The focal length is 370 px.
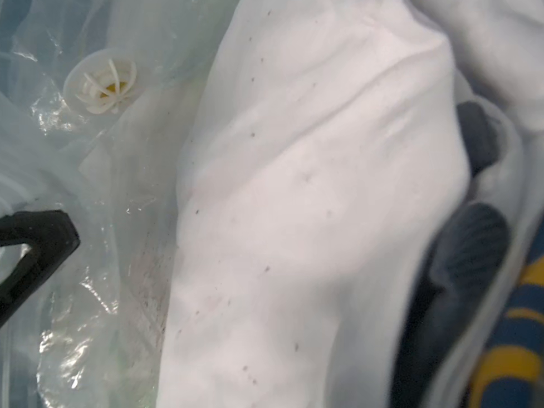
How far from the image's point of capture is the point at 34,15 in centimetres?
61.7

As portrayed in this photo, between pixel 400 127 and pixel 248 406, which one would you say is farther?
pixel 248 406

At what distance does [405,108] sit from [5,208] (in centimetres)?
14.3

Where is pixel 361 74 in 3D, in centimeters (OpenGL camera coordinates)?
(2.9, 3.8, -11.8)

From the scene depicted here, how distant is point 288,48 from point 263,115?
2.7cm

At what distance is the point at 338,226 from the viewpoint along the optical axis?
11.6cm

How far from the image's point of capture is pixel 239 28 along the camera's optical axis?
191mm

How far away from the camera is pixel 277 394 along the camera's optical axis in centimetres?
12.5

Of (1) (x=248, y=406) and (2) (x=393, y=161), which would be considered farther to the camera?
(1) (x=248, y=406)

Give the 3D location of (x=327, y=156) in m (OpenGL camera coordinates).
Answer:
(0.019, 0.015, -0.125)

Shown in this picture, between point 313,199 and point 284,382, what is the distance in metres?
0.058

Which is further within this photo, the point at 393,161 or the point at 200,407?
the point at 200,407

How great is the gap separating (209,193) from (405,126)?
0.340ft

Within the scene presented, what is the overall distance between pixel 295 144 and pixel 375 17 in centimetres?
4.7

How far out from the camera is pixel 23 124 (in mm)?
145

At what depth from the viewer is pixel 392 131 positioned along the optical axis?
104 mm

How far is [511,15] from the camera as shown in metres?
0.100

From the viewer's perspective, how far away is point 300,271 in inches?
4.99

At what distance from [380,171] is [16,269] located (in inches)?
5.67

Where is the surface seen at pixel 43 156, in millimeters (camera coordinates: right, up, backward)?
(-88, 17, -150)

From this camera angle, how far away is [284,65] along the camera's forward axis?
15.4cm
